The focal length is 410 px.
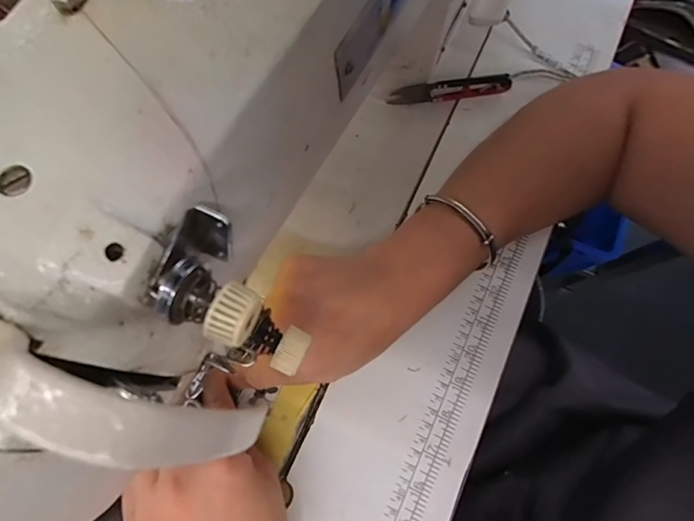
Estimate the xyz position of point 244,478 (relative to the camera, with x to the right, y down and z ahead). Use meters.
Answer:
(-0.055, 0.117, 0.215)

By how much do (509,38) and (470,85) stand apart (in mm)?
65

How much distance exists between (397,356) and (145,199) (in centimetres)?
24.1

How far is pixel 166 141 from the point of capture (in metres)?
0.098

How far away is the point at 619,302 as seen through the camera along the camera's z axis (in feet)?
3.009

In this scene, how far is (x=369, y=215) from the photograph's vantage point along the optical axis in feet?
1.086

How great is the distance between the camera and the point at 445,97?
1.190ft

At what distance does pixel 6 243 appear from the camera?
8.6cm

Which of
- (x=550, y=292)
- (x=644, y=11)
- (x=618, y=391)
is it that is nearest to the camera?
(x=618, y=391)

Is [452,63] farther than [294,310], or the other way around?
[452,63]

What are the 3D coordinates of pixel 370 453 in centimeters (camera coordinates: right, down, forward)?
(1.6, 13.4, 28.4)

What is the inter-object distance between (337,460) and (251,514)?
8.4cm

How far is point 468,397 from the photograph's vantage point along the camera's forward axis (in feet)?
0.977

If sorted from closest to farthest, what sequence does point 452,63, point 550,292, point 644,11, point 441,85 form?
point 441,85, point 452,63, point 644,11, point 550,292

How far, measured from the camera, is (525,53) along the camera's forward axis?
37.5 cm

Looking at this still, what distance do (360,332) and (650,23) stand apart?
63.3 cm

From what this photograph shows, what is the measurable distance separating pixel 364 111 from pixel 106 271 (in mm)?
307

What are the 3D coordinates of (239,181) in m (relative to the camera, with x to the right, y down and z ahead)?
(-0.031, -0.023, 0.116)

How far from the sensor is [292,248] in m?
0.321

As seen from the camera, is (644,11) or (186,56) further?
(644,11)

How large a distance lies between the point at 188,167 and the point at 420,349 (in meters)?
0.243

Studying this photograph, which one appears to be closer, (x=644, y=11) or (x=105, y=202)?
(x=105, y=202)

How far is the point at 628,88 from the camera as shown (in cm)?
27.2
